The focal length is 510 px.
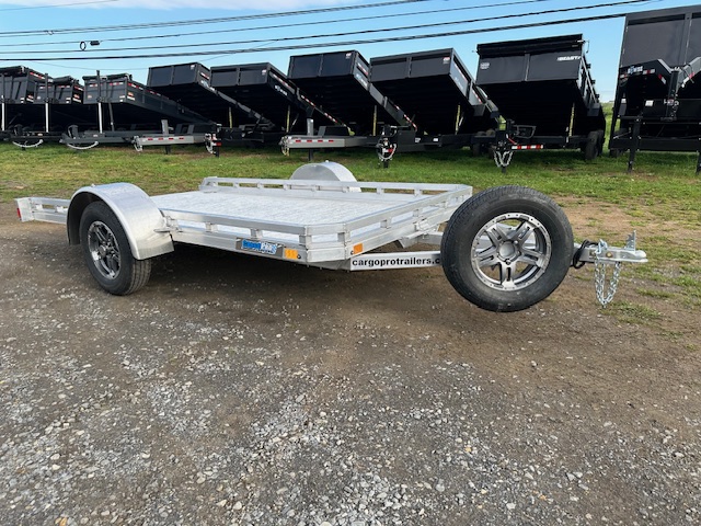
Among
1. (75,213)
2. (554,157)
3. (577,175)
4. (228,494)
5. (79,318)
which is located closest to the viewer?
(228,494)

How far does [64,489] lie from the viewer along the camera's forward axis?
6.81 ft

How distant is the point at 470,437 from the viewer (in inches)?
93.6

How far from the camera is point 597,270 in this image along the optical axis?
3.32 metres

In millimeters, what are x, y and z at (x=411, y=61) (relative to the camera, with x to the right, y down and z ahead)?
(1431, -4732, 12047)

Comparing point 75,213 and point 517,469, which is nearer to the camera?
point 517,469

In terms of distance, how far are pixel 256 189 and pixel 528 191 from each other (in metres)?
3.62

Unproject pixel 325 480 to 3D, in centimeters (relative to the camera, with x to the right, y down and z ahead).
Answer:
(-10, 90, 212)

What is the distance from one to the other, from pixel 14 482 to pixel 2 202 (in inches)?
345

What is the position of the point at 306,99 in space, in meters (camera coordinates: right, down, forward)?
(-1.32, -4.87, 15.23)

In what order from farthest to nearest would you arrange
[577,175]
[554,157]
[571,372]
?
[554,157], [577,175], [571,372]

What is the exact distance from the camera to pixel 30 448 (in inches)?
91.4

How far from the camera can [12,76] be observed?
1923cm

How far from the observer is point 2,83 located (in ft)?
63.2

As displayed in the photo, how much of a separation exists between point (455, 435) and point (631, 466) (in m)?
0.74

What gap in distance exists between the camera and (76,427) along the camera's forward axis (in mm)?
2475

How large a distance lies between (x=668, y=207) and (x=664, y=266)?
3.52 meters

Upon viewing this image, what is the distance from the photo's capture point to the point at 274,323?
3.71m

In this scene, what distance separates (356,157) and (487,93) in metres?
5.28

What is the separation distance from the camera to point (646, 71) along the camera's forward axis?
31.6 ft

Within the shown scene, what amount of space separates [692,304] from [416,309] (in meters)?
2.13

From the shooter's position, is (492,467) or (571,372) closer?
(492,467)

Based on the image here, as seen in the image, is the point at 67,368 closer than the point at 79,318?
Yes
